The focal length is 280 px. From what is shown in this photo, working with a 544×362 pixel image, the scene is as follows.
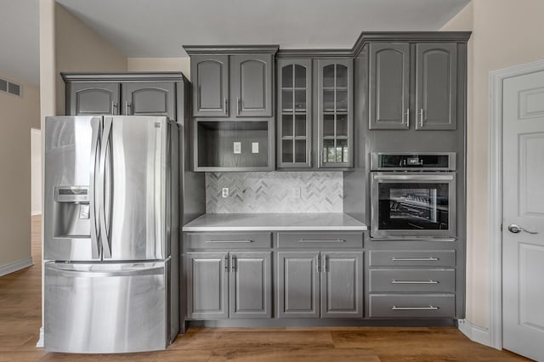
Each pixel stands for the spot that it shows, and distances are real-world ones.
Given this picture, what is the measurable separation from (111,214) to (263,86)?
1741 millimetres

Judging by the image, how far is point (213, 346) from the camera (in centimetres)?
237

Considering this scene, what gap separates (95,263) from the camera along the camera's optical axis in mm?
2238

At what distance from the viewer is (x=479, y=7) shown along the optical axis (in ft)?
7.93

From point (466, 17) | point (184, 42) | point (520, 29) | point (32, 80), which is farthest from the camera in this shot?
point (32, 80)

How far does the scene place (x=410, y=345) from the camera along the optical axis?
2.37 meters

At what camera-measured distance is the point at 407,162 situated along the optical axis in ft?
8.24

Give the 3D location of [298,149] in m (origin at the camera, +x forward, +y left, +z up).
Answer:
(2.86, -0.27, 0.32)

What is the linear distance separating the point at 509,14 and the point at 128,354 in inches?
158

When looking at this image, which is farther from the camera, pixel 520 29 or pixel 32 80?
pixel 32 80

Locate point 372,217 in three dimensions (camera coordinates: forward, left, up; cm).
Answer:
(253, -89, -32)

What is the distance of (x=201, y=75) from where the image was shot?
274 centimetres

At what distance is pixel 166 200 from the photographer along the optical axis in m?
2.32

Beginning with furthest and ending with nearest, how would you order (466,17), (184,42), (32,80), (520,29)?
(32,80) > (184,42) > (466,17) > (520,29)

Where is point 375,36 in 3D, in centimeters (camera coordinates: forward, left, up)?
(248, -90, 126)

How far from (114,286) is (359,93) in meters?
2.68

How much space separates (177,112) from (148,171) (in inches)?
27.3

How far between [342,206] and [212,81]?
1.94 metres

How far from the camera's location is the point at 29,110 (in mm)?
4535

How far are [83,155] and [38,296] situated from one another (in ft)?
7.55

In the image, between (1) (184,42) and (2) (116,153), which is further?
(1) (184,42)

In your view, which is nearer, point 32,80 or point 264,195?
point 264,195

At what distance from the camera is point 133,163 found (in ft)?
7.39
